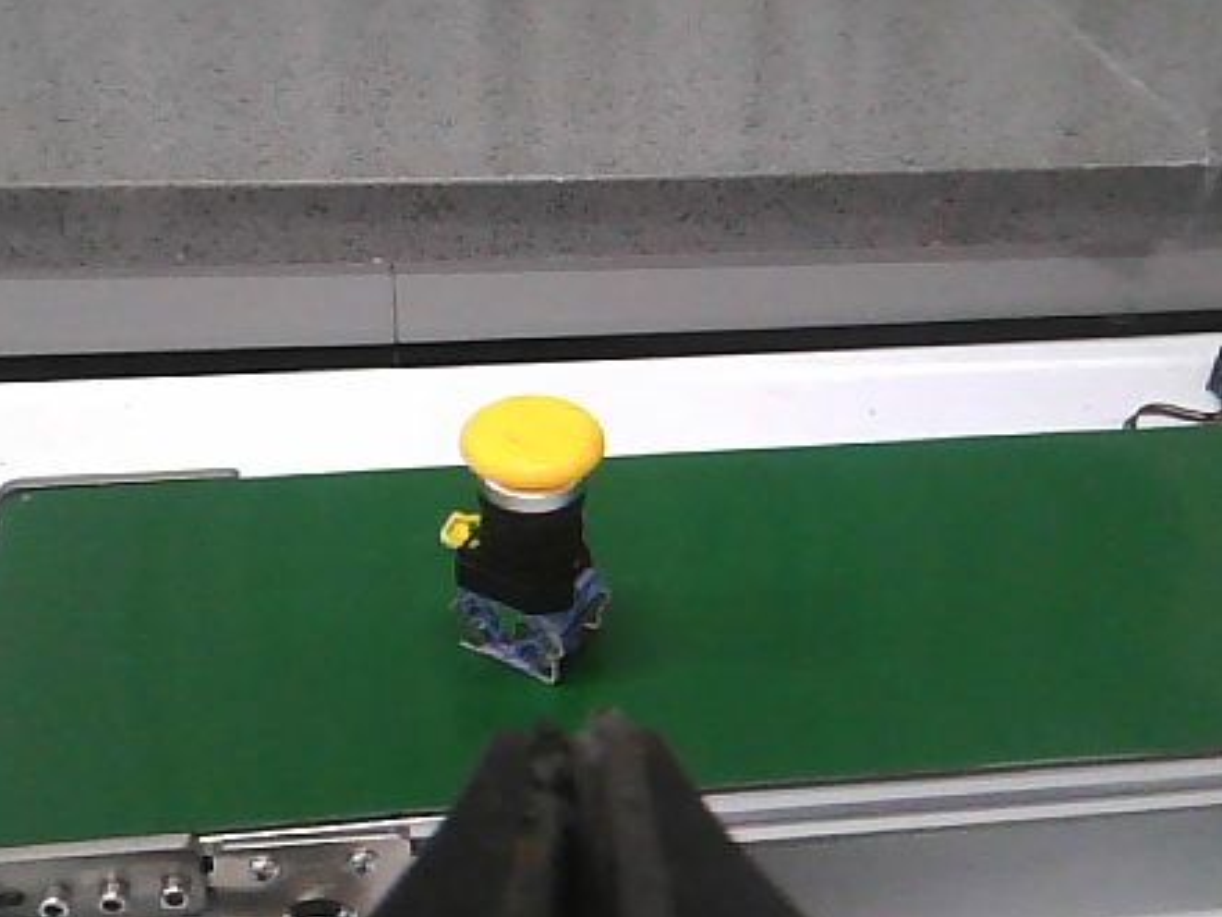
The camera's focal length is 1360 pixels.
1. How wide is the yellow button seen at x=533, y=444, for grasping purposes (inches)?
roughly 1.4 inches
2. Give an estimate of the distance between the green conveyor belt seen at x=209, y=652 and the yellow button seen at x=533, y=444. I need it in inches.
roughly 4.7 inches
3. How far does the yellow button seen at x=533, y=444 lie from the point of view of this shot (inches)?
roughly 13.5 inches
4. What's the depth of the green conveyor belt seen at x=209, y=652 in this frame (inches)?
roughly 15.3 inches
